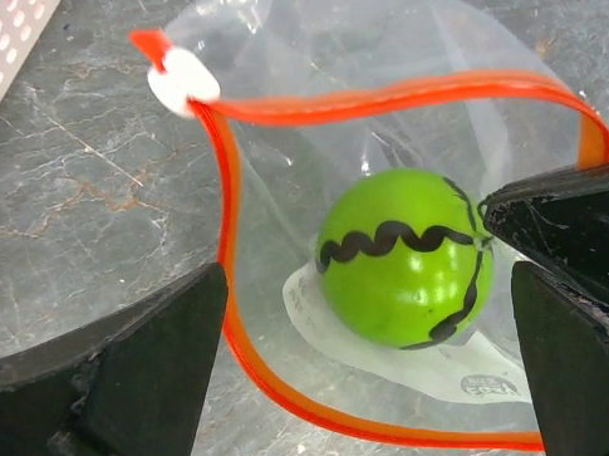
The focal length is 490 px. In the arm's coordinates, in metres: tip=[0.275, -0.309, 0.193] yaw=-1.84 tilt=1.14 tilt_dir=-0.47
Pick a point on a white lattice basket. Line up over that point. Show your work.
White lattice basket: at (10, 9)
Spot straight below the gripper: (257, 297)
Error right in the picture ≈ -0.133 m
Error up in the picture ≈ 0.132 m
Picture right, in the arm's axes = (cos(yaw), sin(yaw)) = (cos(-1.84), sin(-1.84)) = (-0.266, -0.964)
Picture up, in the arm's axes = (-sin(yaw), cos(yaw)) = (0.964, -0.266)
Move = error right * picture right + error up * picture up = -0.133 * (-0.266, -0.964) + 0.132 * (0.964, -0.266) = (0.163, 0.093) m
Goal = tip + move = (0.275, -0.309) + (0.163, 0.093) = (0.438, -0.216) m
Length of the move = sqrt(0.163^2 + 0.093^2) = 0.188 m
Lined up to begin with (within 0.02 m)? 0.188 >= 0.02, so no
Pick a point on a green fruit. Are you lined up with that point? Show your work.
Green fruit: at (404, 254)
Spot straight below the gripper: (257, 297)
Error right in the picture ≈ 0.032 m
Error up in the picture ≈ 0.011 m
Picture right, in the arm's axes = (cos(yaw), sin(yaw)) = (cos(-1.84), sin(-1.84)) = (-0.266, -0.964)
Picture up, in the arm's axes = (-sin(yaw), cos(yaw)) = (0.964, -0.266)
Move = error right * picture right + error up * picture up = 0.032 * (-0.266, -0.964) + 0.011 * (0.964, -0.266) = (0.002, -0.034) m
Goal = tip + move = (0.275, -0.309) + (0.002, -0.034) = (0.277, -0.343) m
Length of the move = sqrt(0.002^2 + (-0.034)^2) = 0.034 m
Lined up (within 0.02 m)? 0.034 >= 0.02, so no
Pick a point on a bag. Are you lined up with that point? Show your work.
Bag: at (298, 59)
Spot straight below the gripper: (257, 297)
Error right in the picture ≈ 0.021 m
Error up in the picture ≈ 0.165 m
Picture right, in the arm's axes = (cos(yaw), sin(yaw)) = (cos(-1.84), sin(-1.84)) = (-0.266, -0.964)
Picture up, in the arm's axes = (-sin(yaw), cos(yaw)) = (0.964, -0.266)
Move = error right * picture right + error up * picture up = 0.021 * (-0.266, -0.964) + 0.165 * (0.964, -0.266) = (0.153, -0.064) m
Goal = tip + move = (0.275, -0.309) + (0.153, -0.064) = (0.428, -0.373) m
Length of the move = sqrt(0.153^2 + (-0.064)^2) = 0.166 m
Lined up (within 0.02 m)? 0.166 >= 0.02, so no
